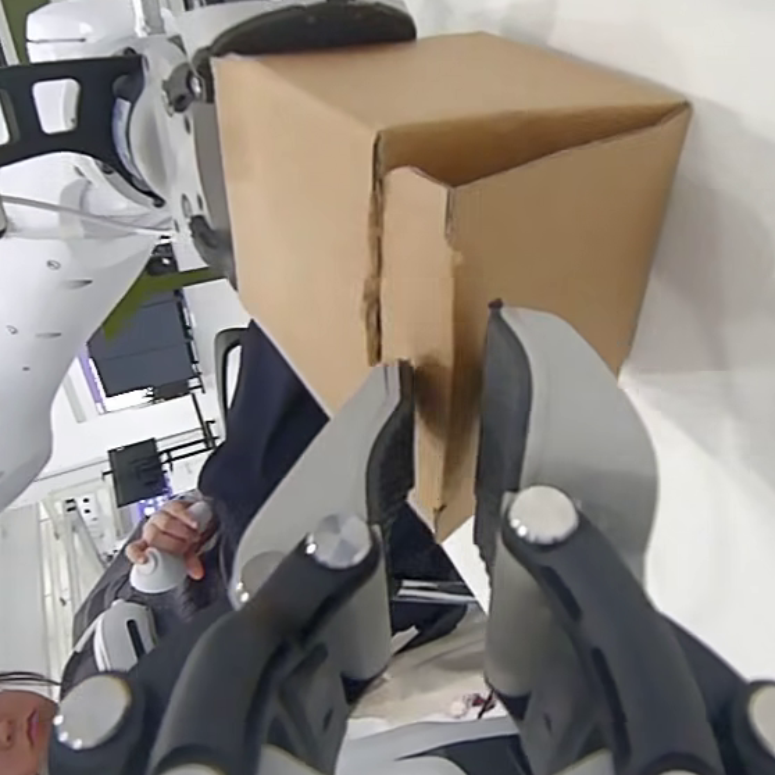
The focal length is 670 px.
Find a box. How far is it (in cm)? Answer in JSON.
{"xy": [406, 188], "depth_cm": 11.3}
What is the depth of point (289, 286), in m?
0.160
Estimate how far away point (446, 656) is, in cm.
90.1
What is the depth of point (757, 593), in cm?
16.8
